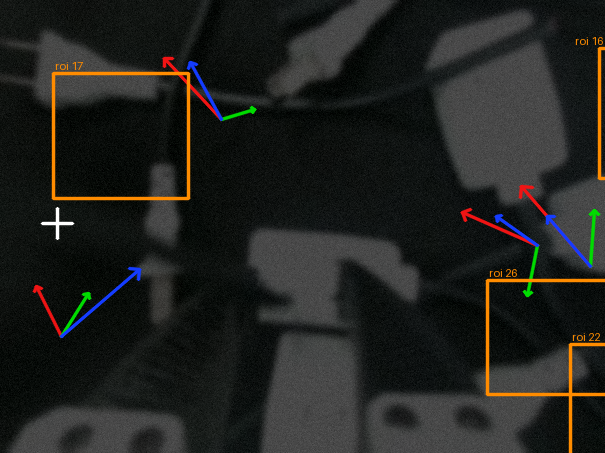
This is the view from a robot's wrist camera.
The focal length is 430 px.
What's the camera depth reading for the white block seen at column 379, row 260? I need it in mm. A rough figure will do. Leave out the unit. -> 135
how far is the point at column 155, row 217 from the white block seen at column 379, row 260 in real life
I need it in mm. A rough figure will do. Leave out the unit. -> 75
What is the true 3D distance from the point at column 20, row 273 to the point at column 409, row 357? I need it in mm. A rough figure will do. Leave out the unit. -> 145
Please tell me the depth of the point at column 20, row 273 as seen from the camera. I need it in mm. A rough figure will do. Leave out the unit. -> 160
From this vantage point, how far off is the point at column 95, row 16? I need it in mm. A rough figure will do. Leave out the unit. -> 155
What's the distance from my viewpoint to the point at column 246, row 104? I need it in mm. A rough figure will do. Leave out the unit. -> 152
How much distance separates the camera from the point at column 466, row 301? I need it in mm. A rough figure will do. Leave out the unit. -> 154
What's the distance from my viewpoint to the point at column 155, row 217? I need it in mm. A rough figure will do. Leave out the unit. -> 143
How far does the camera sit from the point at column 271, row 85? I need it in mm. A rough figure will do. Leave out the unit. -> 144
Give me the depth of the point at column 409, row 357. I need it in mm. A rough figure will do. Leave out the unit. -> 93
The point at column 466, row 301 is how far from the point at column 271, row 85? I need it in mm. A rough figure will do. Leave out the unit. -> 101
